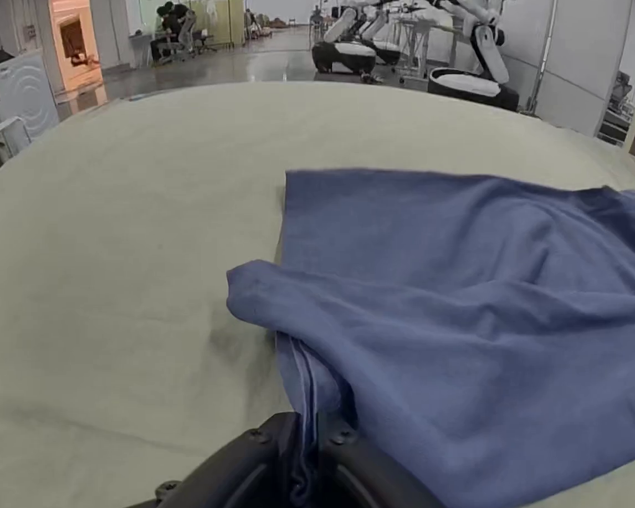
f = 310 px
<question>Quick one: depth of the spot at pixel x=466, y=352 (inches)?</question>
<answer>It's about 6.8 in away.</answer>
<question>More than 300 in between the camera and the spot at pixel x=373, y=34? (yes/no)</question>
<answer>no</answer>
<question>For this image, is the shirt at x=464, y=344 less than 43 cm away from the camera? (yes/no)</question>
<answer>yes</answer>
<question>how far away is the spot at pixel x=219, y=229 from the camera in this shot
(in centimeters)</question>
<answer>I'd estimate 27.5 cm.</answer>
